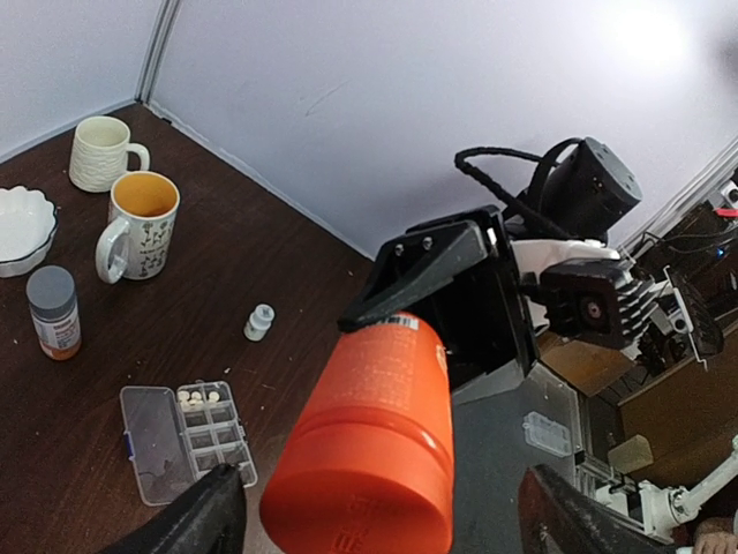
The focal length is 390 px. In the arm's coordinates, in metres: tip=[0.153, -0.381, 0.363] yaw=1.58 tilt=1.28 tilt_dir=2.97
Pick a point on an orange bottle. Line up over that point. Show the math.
Orange bottle: pixel (360, 484)
Spot straight below the gripper: (383, 489)
Offset right in the image ≈ -0.013 m
Offset up in the image ≈ -0.003 m
Image right, in the arm's axes = (cos(yaw), sin(yaw)) = (cos(1.58), sin(1.58)) = (-0.009, 1.000)
Image up, in the arm's axes = (-sin(yaw), cos(yaw)) = (-1.000, -0.009)
Move = offset right · image right + offset up · image up = -0.013 · (-0.009, 1.000) + (-0.003) · (-1.000, -0.009) = (0.003, -0.013) m
Goal = tip + move = (0.153, -0.381) + (0.003, -0.013) = (0.156, -0.394) m
Distance to move = √(0.003² + (-0.013)²) = 0.013 m
Lined up before moving (within 0.02 m)? 0.013 < 0.02, so yes
